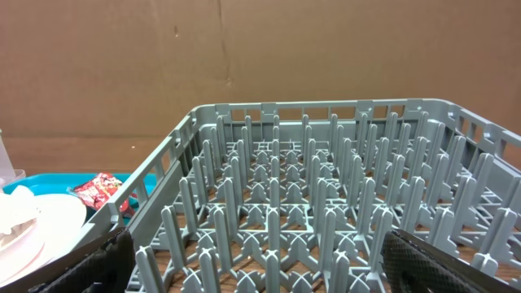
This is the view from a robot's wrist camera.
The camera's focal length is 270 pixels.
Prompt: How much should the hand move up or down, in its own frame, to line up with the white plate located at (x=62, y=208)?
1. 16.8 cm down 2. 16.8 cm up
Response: 1

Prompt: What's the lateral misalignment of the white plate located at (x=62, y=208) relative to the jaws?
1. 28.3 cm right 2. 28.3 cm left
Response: 2

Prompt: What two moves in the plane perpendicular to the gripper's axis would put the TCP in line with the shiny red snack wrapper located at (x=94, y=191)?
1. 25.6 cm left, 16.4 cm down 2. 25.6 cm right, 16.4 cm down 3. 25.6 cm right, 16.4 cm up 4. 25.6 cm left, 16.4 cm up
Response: 1

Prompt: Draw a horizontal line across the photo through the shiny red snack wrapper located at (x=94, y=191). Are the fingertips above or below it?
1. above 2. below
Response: 2

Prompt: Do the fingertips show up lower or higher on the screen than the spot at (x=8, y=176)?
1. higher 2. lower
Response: 2

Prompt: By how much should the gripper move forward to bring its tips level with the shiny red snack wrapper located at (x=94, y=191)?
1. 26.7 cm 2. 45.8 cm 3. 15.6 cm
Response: 1

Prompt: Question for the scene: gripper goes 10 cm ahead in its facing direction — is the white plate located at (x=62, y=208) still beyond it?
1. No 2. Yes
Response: 2

